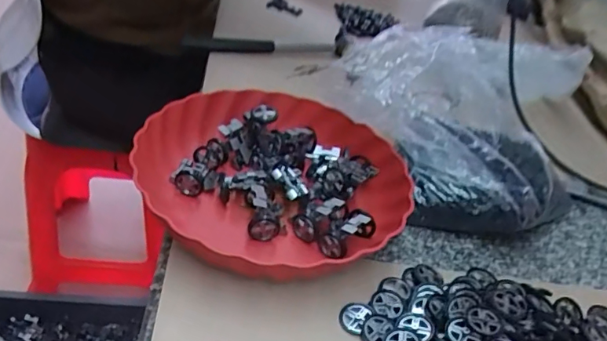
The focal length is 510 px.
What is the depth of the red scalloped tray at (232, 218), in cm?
47.1
